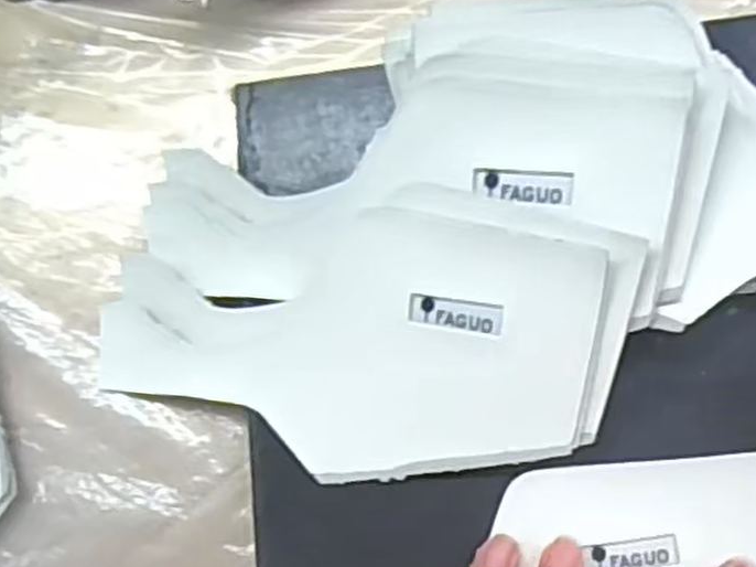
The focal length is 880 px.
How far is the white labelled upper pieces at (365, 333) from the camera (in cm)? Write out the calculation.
Edges: (100, 343), (603, 343)
Actual size: about 19.3 cm
Apparent size = 603 - 100 = 503 px
Distance from the camera = focal length * actual size / apparent size = 880 * 19.3 / 503 = 33.8 cm
